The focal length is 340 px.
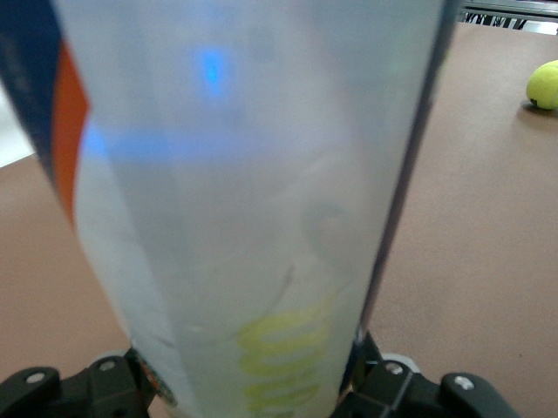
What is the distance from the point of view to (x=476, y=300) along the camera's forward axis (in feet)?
0.793

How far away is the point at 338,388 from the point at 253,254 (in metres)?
0.078

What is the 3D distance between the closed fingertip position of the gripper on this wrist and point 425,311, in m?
0.131

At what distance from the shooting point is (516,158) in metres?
0.394

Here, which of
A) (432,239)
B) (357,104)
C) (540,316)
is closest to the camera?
(357,104)

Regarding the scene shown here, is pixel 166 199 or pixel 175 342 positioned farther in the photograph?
pixel 175 342

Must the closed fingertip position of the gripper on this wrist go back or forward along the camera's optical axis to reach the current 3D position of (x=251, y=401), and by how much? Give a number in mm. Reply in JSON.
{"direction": "back", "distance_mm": 72}

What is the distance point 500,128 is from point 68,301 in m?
0.530

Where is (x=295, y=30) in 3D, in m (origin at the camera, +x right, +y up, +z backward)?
(0.002, 0.027, -0.050)

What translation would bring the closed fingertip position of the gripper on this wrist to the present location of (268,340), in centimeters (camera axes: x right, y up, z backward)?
(0.7, 3.2, 8.5)

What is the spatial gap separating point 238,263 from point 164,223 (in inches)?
0.65

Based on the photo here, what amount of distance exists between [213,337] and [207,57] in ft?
0.197

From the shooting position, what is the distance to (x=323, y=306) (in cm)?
8.1

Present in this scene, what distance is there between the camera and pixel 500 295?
0.805ft

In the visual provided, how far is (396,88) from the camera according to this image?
0.204 feet

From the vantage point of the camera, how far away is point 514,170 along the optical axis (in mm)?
375

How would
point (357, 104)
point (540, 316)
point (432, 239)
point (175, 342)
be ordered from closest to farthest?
1. point (357, 104)
2. point (175, 342)
3. point (540, 316)
4. point (432, 239)

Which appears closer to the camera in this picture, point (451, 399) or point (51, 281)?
point (451, 399)

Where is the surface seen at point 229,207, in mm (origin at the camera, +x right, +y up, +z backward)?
(-10, 1, -62)

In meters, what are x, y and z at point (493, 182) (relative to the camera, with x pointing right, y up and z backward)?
(0.225, 0.032, -0.357)

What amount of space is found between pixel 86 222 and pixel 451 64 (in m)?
0.772

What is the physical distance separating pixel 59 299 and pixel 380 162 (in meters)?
0.254

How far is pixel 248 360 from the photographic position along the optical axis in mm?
82

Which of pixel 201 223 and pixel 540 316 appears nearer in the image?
pixel 201 223

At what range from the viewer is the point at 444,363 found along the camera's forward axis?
0.676ft

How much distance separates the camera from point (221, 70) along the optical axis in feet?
0.168

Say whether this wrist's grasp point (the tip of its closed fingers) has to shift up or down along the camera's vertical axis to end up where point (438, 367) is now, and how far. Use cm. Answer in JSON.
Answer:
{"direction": "down", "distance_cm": 3.2}
